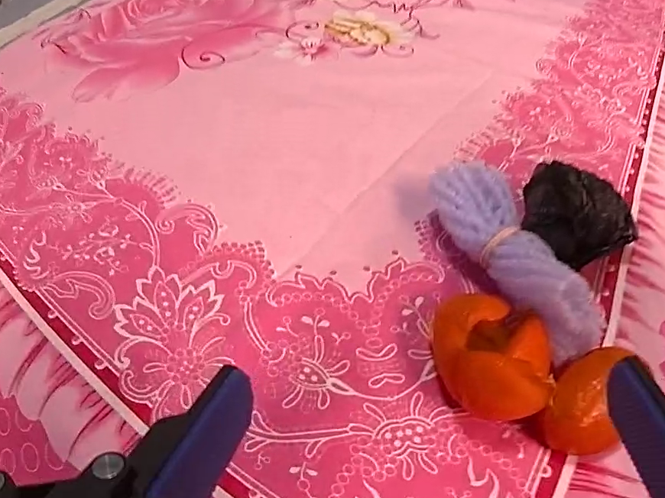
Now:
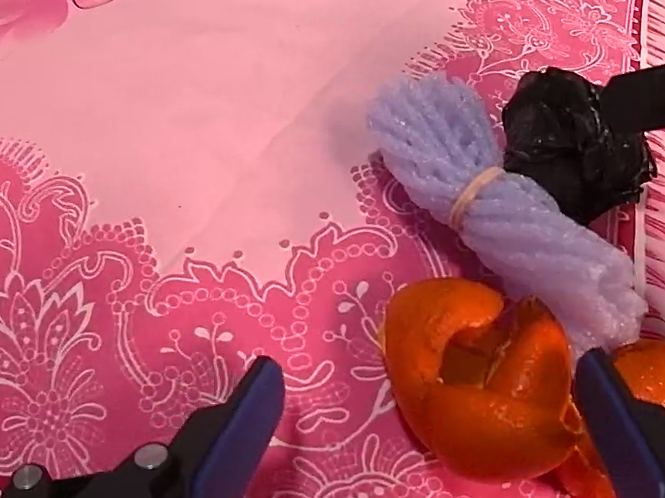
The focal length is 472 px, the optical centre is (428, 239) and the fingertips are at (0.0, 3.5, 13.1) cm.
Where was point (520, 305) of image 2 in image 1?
[521, 312]
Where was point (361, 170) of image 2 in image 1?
[422, 224]
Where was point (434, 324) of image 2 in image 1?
[465, 316]
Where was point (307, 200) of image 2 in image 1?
[383, 241]
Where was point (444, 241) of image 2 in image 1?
[476, 274]
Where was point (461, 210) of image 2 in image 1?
[488, 253]
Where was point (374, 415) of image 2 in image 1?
[421, 380]
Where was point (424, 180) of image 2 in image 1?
[466, 232]
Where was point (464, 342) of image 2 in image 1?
[483, 331]
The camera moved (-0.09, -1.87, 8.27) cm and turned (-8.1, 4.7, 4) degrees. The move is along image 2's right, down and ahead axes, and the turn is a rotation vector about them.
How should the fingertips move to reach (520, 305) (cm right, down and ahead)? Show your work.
Same point in image 1: (521, 312)
Lens distortion: small
Corrected for the turn = (521, 312) rotated by (8.1, -4.7, -4) degrees = (483, 239)
Parallax in y = 239 - 305 = -66 px
Pixels from centre = 239 - 239 = 0 px
Depth = (focal length * move down - pixels from centre * move ahead) / parallax = (472 * (-1.87) - 0 * 8.27) / (-66) = (-882.64 - 0) / (-66) = -882.64 / (-66) = 13.4 cm
Right of the camera = (x - centre x) * depth / focal length = (520 - 428) * 13.4 / 472 = 2.6 cm
Down from the camera = (y - centre y) * depth / focal length = (305 - 239) * 13.4 / 472 = 1.9 cm
Offset = (right, down, depth) - fingertips = (2.6, 1.9, 13.4) - (0.0, 3.5, 13.1) = (2.6, -1.6, 0.3) cm
Would the fingertips close on that exact spot? maybe
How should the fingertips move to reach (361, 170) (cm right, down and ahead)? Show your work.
Same point in image 1: (422, 224)
Lens distortion: small
Corrected for the turn = (422, 224) rotated by (8.1, -4.7, -4) degrees = (379, 158)
Parallax in x = 379 - 361 = 18 px
Pixels from centre = 379 - 428 = -49 px
Depth = (focal length * move right - pixels from centre * move ahead) / parallax = (472 * (-0.09) - (-49) * 8.27) / 18 = (-42.48 - (-405.23)) / 18 = 362.75 / 18 = 20.2 cm
Right of the camera = (x - centre x) * depth / focal length = (361 - 428) * 20.2 / 472 = -2.9 cm
Down from the camera = (y - centre y) * depth / focal length = (170 - 239) * 20.2 / 472 = -3.0 cm
Offset = (right, down, depth) - fingertips = (-2.9, -3.0, 20.2) - (0.0, 3.5, 13.1) = (-2.9, -6.5, 7.1) cm
Would the fingertips close on that exact spot? no
